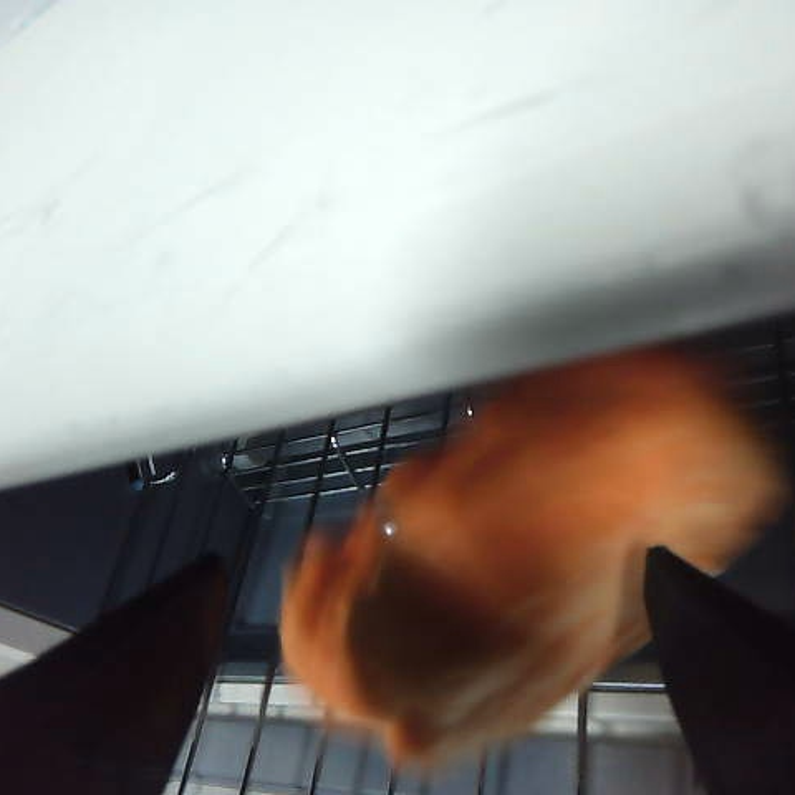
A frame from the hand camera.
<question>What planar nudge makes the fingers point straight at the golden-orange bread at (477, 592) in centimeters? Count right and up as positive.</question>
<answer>0.7, -0.8</answer>
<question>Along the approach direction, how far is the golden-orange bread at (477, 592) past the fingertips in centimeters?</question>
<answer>0.6</answer>
